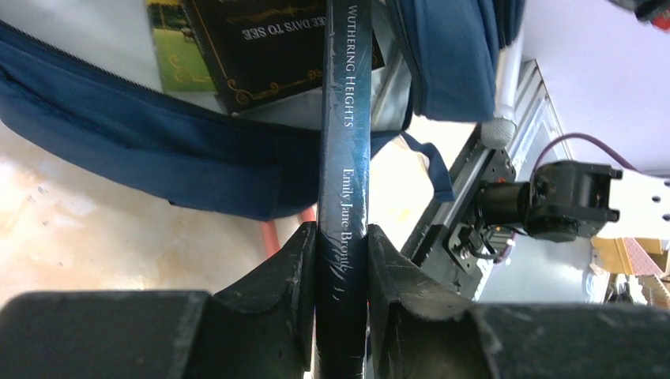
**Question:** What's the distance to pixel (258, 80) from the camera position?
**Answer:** 23.1 cm

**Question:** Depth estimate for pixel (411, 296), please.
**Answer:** 7.4 cm

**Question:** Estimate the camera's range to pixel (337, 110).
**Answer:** 13.4 cm

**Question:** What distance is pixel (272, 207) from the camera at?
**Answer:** 23.2 cm

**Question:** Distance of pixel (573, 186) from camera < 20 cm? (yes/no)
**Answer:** no

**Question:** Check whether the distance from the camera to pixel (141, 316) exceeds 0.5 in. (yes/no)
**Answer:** yes

